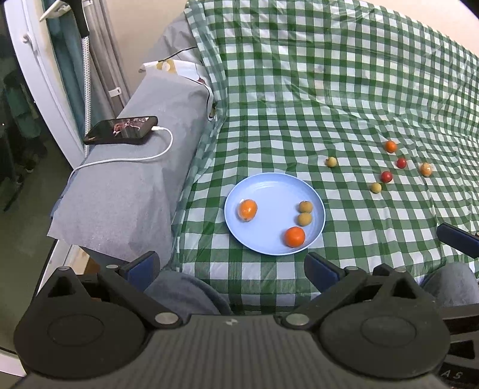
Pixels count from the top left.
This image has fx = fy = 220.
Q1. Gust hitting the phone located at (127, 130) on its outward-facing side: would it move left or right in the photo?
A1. Right

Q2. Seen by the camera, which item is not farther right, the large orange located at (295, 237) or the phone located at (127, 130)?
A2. The phone

